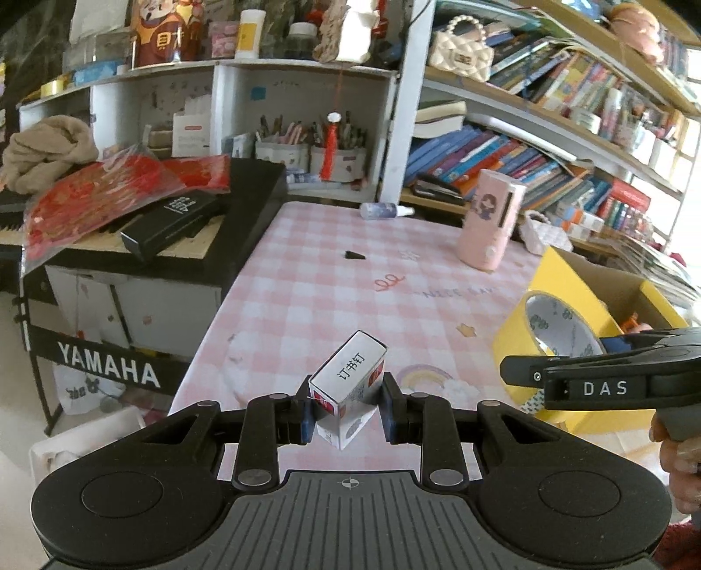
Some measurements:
Tell me the distance from the camera to the small bottle at (385, 211).
A) 100 cm
B) 63 cm
C) 40 cm
D) 25 cm
B) 63 cm
Camera distance of the spot at (309, 39)?
A) 80 cm
B) 114 cm
C) 56 cm
D) 164 cm
C) 56 cm
I want to know how far the keyboard at (191, 244) is from the camera.
A) 44 cm
B) 107 cm
C) 69 cm
A) 44 cm
Can you tell how far the spot at (289, 212) is from the camera?
A) 61 cm
B) 266 cm
C) 128 cm
D) 555 cm
A) 61 cm
